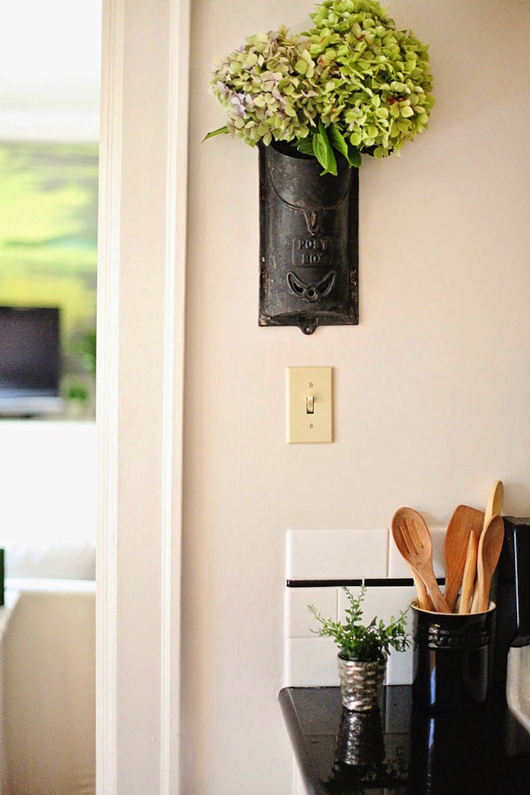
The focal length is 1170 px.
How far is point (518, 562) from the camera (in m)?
1.684
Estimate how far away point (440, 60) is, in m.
1.756
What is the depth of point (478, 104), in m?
1.764
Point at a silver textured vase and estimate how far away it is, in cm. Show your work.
Location: (360, 684)
Endpoints: (358, 712), (363, 662)
Span in the image = √((363 - 358)² + (712 - 662)²) = 50 px
Physical span ≈ 7.0 cm
Distance from the camera = focal length × physical span / span in the image = 1170 × 7.0 / 50 = 163.8 cm
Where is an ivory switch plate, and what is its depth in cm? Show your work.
Location: (310, 404)
Endpoints: (309, 444), (310, 367)
Span in the image = √((310 - 309)² + (444 - 367)²) = 77 px
Physical span ≈ 11.5 cm
Distance from the camera = focal length × physical span / span in the image = 1170 × 11.5 / 77 = 174.7 cm
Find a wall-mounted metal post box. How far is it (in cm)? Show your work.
Location: (307, 241)
Endpoints: (300, 155), (311, 333)
Span in the image = √((311 - 300)² + (333 - 155)²) = 178 px
Physical span ≈ 26.2 cm
Distance from the camera = focal length × physical span / span in the image = 1170 × 26.2 / 178 = 172.2 cm
